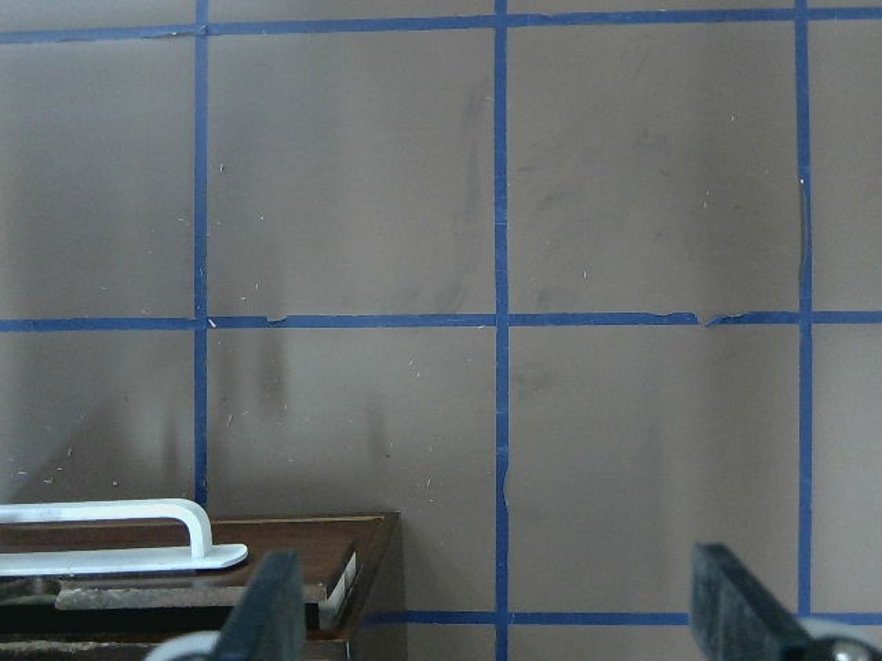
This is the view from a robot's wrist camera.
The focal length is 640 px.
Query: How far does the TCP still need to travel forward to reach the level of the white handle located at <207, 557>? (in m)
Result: 0.207 meters
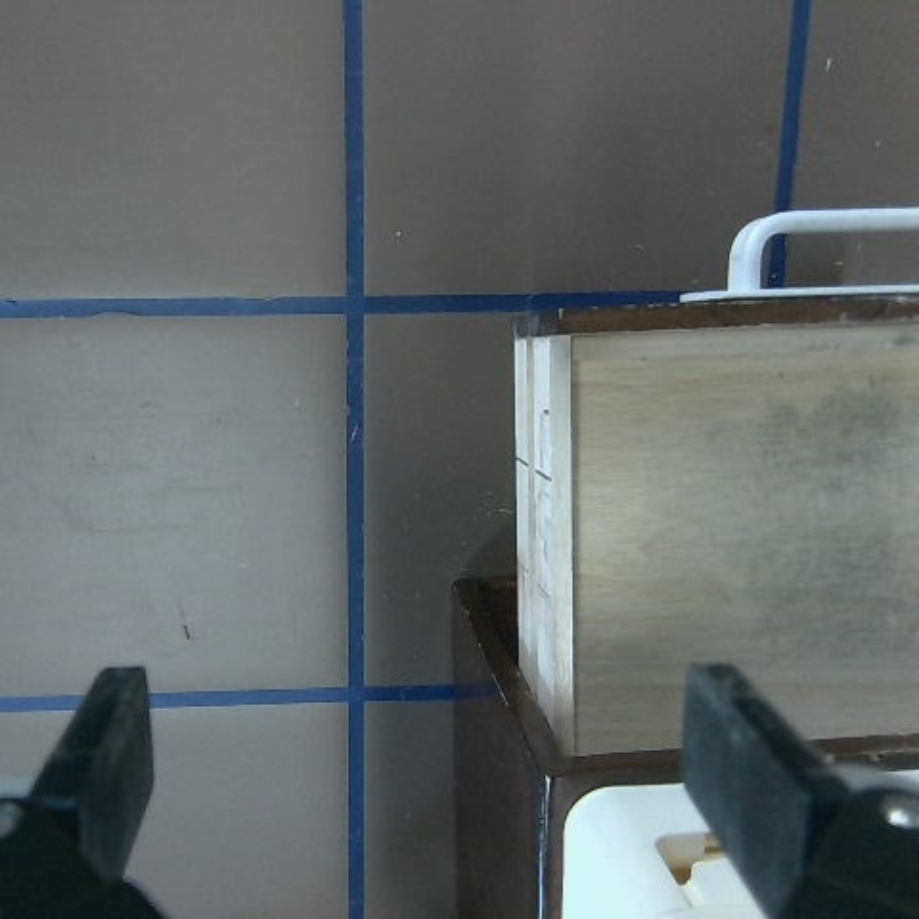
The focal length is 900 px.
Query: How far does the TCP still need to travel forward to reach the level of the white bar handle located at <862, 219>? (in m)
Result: 0.221 meters
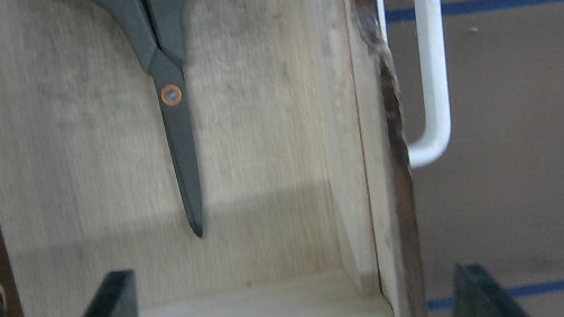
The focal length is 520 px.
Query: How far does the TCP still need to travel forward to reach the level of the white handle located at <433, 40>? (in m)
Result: 0.098 meters
